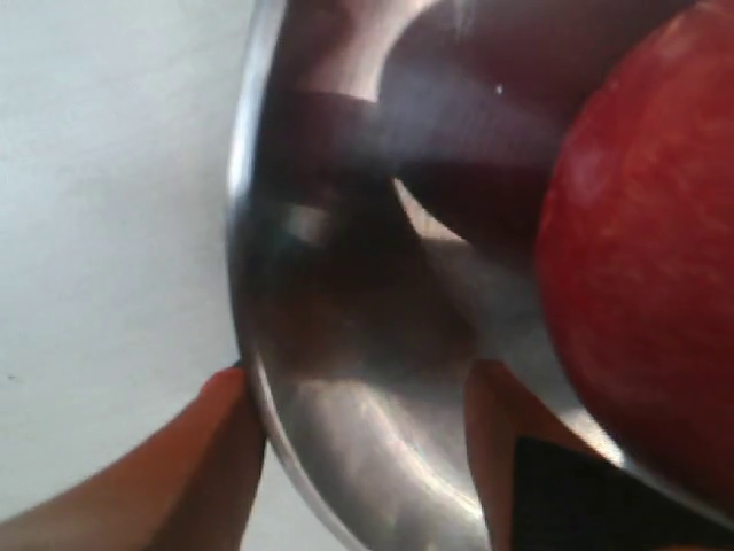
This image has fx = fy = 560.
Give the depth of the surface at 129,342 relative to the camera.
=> about 11.6 cm
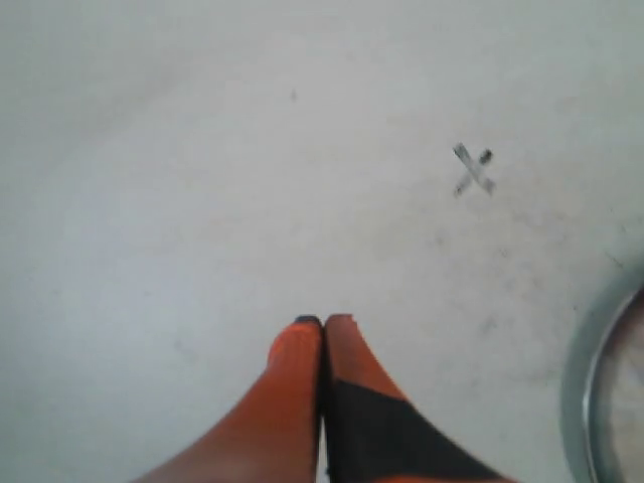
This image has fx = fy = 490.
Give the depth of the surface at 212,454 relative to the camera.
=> about 6.4 cm
